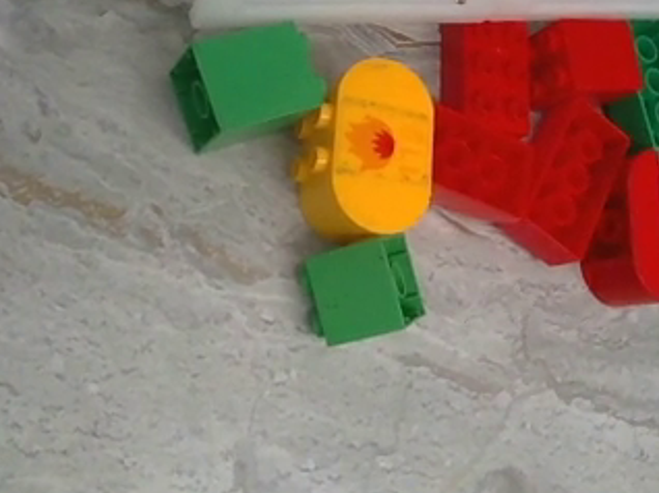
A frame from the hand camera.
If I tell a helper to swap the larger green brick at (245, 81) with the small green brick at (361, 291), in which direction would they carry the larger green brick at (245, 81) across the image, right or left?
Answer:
right
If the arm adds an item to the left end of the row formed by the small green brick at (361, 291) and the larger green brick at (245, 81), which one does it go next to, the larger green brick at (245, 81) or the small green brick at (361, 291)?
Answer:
the larger green brick
